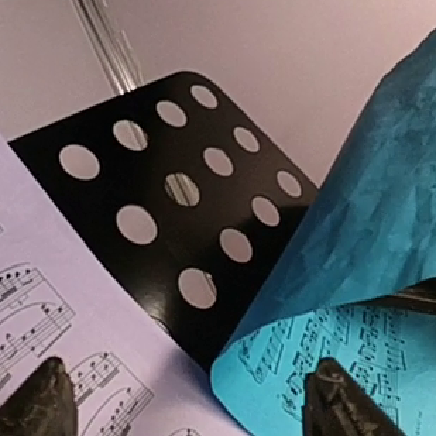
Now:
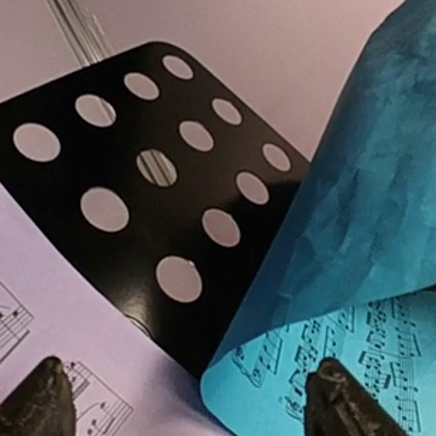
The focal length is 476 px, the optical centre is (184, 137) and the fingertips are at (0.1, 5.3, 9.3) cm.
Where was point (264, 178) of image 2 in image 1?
[276, 202]
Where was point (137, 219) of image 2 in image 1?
[164, 234]
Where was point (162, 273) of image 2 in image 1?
[183, 282]
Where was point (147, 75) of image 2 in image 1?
[176, 103]
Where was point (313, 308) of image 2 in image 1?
[299, 309]
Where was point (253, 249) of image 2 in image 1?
[262, 264]
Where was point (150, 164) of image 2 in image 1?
[176, 186]
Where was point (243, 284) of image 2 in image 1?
[251, 293]
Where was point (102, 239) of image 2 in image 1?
[133, 250]
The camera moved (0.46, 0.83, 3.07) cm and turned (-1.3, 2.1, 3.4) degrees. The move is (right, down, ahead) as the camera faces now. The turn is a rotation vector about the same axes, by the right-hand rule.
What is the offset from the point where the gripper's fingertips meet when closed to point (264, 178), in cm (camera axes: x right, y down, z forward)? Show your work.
In image 1: (276, 202)
Lens distortion: small
Corrected for the turn = (276, 202) rotated by (1.3, -2.1, -3.4) degrees = (261, 186)
Shift in y = 186 - 178 = 8 px, too small to triangulate
Depth by eye ≈ 27.6 cm
Right of the camera = (x - centre x) * depth / focal length = (264 - 184) * 27.6 / 476 = 4.6 cm
Down from the camera = (y - centre y) * depth / focal length = (178 - 137) * 27.6 / 476 = 2.4 cm
Offset = (right, down, depth) - fingertips = (4.6, 2.4, 27.6) - (0.1, 5.3, 9.3) = (4.5, -2.9, 18.3) cm
Between the fingers? no
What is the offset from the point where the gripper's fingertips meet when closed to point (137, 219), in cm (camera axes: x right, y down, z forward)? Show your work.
In image 1: (164, 234)
Lens distortion: small
Corrected for the turn = (164, 234) rotated by (1.3, -2.1, -3.4) degrees = (152, 225)
Shift in x = 152 - 137 = 15 px
Pixels from centre = 152 - 184 = -32 px
Depth = (focal length * move right - pixels from centre * move ahead) / shift = (476 * 0.46 - (-32) * 3.07) / 15 = (218.96 - (-98.24)) / 15 = 317.2 / 15 = 21.1 cm
Right of the camera = (x - centre x) * depth / focal length = (137 - 184) * 21.1 / 476 = -2.1 cm
Down from the camera = (y - centre y) * depth / focal length = (219 - 137) * 21.1 / 476 = 3.6 cm
Offset = (right, down, depth) - fingertips = (-2.1, 3.6, 21.1) - (0.1, 5.3, 9.3) = (-2.2, -1.7, 11.8) cm
Between the fingers? no
